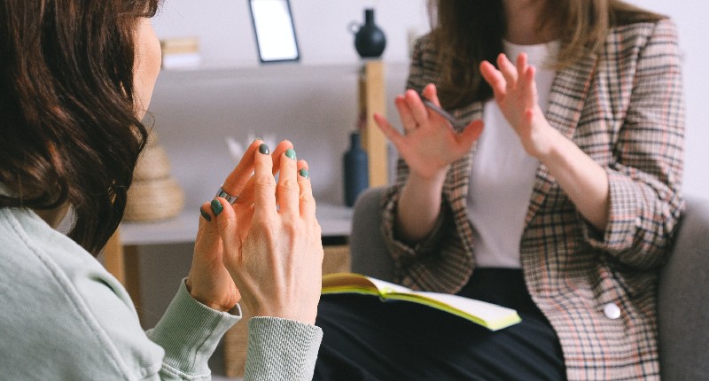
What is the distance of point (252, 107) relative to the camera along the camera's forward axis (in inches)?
97.3

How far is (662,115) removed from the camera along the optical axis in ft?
4.16

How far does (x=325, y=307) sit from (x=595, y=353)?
445 mm

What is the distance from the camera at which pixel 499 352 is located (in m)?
1.14

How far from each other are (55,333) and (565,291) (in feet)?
3.03

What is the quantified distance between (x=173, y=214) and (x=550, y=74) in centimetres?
129

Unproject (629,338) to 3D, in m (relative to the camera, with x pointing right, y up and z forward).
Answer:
(0.44, -0.24, 1.17)

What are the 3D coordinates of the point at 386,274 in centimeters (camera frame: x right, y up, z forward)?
(7, -17, 149)

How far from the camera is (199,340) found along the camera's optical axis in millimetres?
830

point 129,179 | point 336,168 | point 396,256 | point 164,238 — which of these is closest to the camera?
point 129,179

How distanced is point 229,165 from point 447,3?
3.89ft

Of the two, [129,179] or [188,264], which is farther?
[188,264]

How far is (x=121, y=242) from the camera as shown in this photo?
2.15m

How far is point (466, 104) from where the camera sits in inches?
57.2

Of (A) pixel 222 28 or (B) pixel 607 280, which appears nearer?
(B) pixel 607 280

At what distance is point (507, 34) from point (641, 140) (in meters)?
0.40

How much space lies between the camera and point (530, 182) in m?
1.34

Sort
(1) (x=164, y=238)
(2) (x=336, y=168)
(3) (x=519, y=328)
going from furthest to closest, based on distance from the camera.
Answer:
(2) (x=336, y=168), (1) (x=164, y=238), (3) (x=519, y=328)

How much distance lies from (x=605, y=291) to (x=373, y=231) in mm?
476

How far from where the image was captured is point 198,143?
8.17ft

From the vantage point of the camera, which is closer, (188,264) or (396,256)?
(396,256)

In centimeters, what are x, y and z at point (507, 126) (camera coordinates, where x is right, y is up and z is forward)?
(29, 12, 142)

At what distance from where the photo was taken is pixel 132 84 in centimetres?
68
